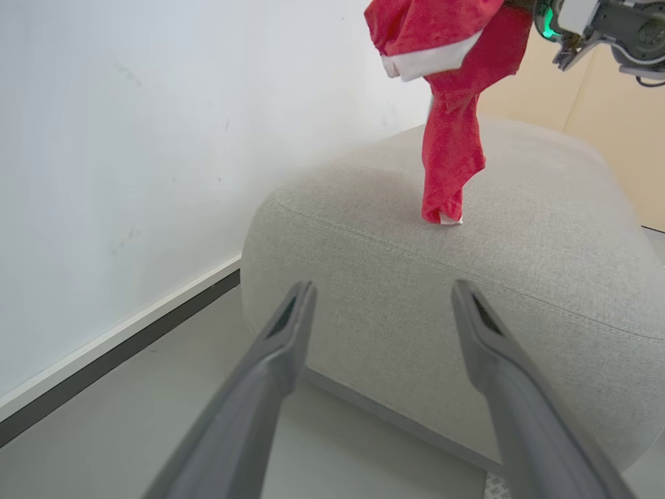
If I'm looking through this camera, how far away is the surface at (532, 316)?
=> I'd estimate 12.3 in.
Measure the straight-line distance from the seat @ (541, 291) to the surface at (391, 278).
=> Looks like 6.1 in.
